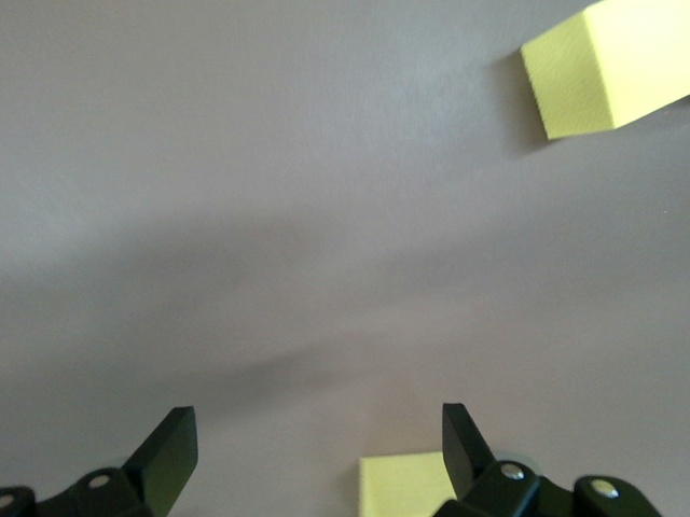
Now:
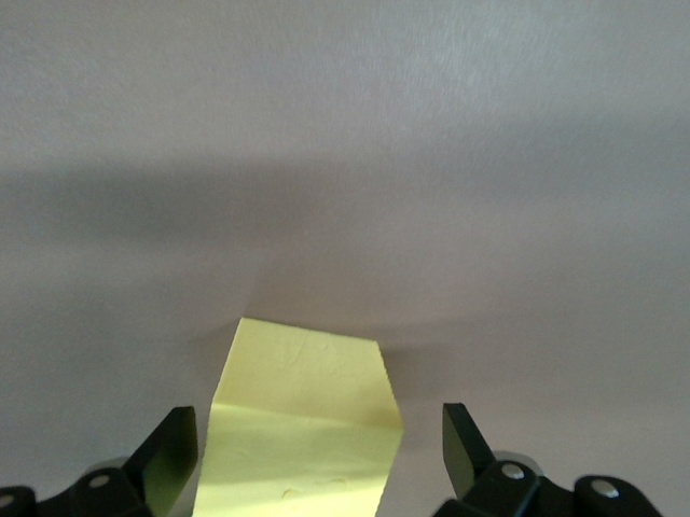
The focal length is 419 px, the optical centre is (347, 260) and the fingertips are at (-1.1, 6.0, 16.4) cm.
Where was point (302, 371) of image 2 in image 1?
[411, 489]
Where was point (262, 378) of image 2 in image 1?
[391, 500]
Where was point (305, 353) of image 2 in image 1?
[409, 474]
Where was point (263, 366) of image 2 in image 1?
[385, 492]
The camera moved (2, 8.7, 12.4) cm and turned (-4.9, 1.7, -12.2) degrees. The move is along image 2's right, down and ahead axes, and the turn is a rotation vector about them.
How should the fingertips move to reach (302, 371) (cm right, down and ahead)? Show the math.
Match in image 1: (411, 489)
Lens distortion: small
Without the rotation = (411, 489) rotated by (4.9, -1.7, 12.2) degrees = (352, 451)
Parallax in y = 451 - 371 = 80 px
Pixels from centre = 451 - 260 = 191 px
Depth = (focal length · move down - pixels from centre · move ahead) / parallax = (419 · 8.7 - 191 · 12.4) / 80 = (3645.3 - 2368.4) / 80 = 1276.9 / 80 = 16.0 cm
Right of the camera = (x - centre x) · depth / focal length = (302 - 347) · 16.0 / 419 = -1.7 cm
Down from the camera = (y - centre y) · depth / focal length = (371 - 260) · 16.0 / 419 = 4.2 cm
From the fingertips = (right, down, depth) - fingertips = (-1.7, 4.2, 16.0) - (-1.1, 6.0, 16.4) = (-0.6, -1.8, -0.4) cm
Would the fingertips close on that exact spot? maybe
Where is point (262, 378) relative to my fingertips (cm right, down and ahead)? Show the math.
Match in image 1: (391, 500)
Lens distortion: small
Without the rotation = (391, 500) rotated by (4.9, -1.7, 12.2) degrees = (331, 457)
Parallax in y = 457 - 378 = 79 px
Pixels from centre = 457 - 260 = 197 px
Depth = (focal length · move down - pixels from centre · move ahead) / parallax = (419 · 8.7 - 197 · 12.4) / 79 = (3645.3 - 2442.8) / 79 = 1202.5 / 79 = 15.2 cm
Right of the camera = (x - centre x) · depth / focal length = (262 - 347) · 15.2 / 419 = -3.1 cm
Down from the camera = (y - centre y) · depth / focal length = (378 - 260) · 15.2 / 419 = 4.3 cm
From the fingertips = (right, down, depth) - fingertips = (-3.1, 4.3, 15.2) - (-1.1, 6.0, 16.4) = (-2.0, -1.7, -1.2) cm
Would the fingertips close on that exact spot? maybe
